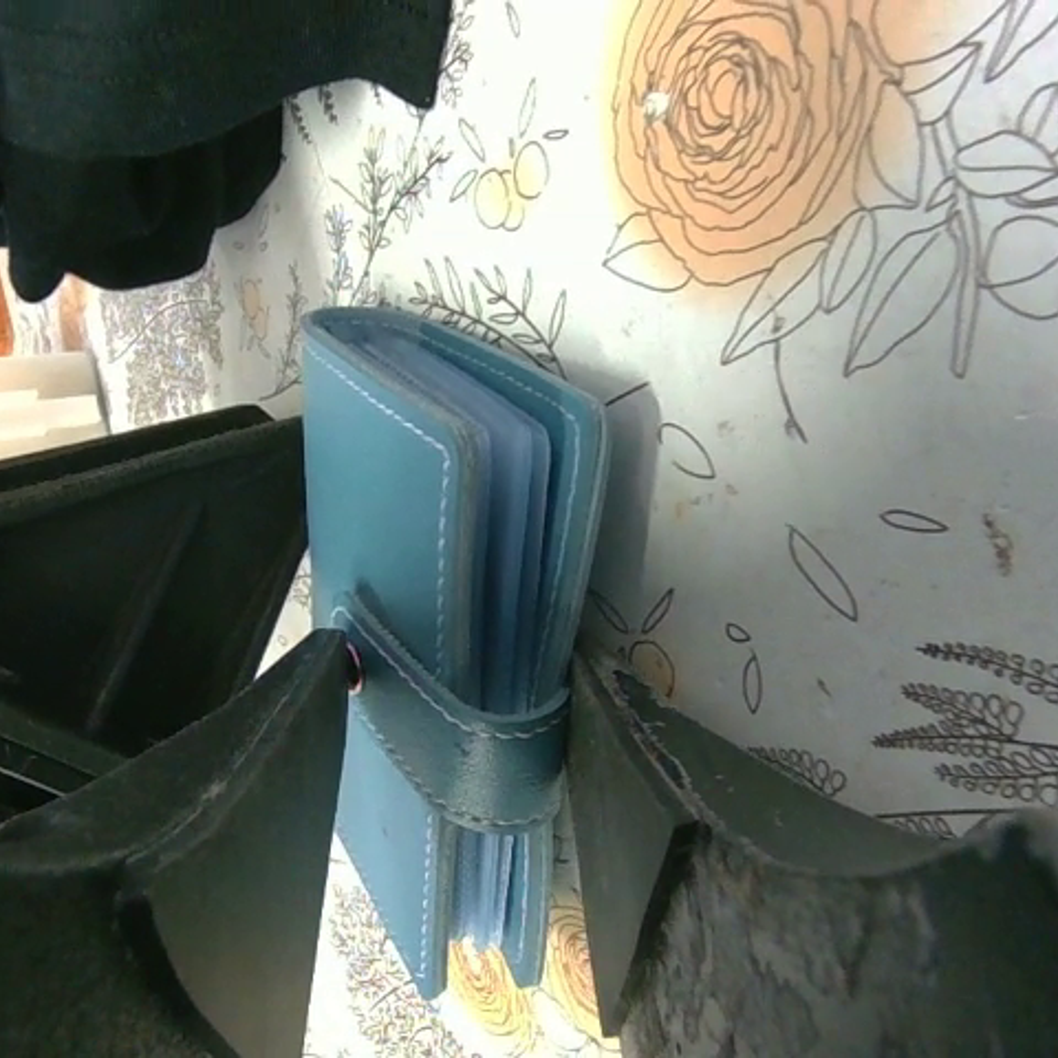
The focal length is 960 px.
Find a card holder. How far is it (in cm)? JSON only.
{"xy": [452, 435], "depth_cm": 12.4}
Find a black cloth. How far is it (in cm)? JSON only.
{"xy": [69, 120], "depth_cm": 15.9}
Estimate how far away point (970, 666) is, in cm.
9.8
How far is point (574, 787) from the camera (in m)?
0.137
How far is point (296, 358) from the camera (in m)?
0.222
